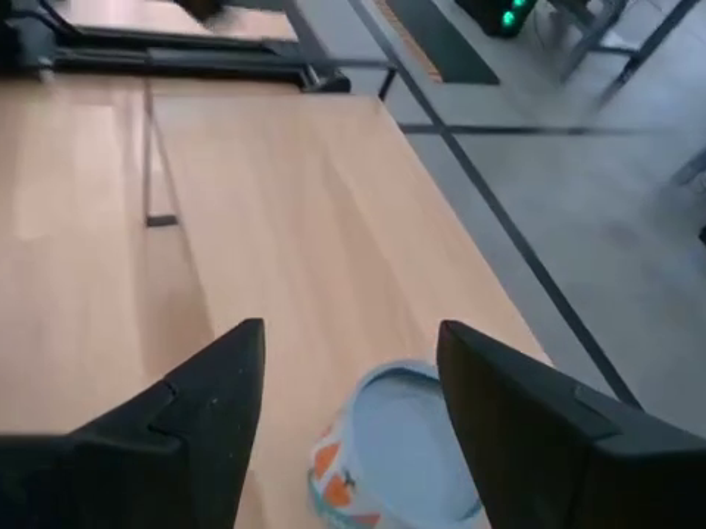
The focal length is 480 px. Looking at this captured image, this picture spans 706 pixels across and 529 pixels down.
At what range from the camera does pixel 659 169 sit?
276.3cm

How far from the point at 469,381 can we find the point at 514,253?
195.7 centimetres

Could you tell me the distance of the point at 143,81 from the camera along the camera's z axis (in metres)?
0.560

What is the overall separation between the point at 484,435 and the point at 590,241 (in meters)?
2.311

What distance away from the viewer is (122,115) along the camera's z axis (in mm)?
515

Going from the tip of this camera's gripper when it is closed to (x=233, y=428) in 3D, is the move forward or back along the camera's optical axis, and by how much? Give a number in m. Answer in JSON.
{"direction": "back", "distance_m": 0.033}

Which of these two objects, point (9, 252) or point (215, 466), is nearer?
point (215, 466)

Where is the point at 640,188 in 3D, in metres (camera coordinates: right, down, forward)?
(1.468, -0.390, 2.579)

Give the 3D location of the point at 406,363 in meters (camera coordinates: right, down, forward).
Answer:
(0.022, 0.042, 0.202)

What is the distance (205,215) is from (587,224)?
226.7cm

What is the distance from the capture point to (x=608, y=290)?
2004 millimetres

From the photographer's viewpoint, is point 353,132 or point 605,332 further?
point 605,332

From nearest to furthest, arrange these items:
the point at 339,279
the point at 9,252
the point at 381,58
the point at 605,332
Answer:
the point at 339,279, the point at 9,252, the point at 605,332, the point at 381,58

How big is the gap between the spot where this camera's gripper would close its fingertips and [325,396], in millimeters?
144

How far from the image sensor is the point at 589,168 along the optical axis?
2.542m

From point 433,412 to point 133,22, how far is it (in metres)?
0.660

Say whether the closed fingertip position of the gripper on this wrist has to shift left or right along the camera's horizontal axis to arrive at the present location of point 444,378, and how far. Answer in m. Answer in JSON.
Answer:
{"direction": "right", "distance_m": 0.019}

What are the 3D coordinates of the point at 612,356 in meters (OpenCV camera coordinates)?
(0.921, 0.329, 1.789)

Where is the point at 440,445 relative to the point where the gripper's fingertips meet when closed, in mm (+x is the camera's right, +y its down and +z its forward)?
(34, 54, 81)

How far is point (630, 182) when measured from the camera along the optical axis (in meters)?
2.578

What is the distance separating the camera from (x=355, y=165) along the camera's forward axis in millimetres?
361

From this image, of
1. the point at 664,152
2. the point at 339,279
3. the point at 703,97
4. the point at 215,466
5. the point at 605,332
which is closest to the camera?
the point at 215,466

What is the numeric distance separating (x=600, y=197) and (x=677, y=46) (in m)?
2.478

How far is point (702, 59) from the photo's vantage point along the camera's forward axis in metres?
3.952

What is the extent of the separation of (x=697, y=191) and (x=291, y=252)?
3.119 m

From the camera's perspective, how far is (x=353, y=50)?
2.532m

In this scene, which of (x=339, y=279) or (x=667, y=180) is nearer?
(x=339, y=279)
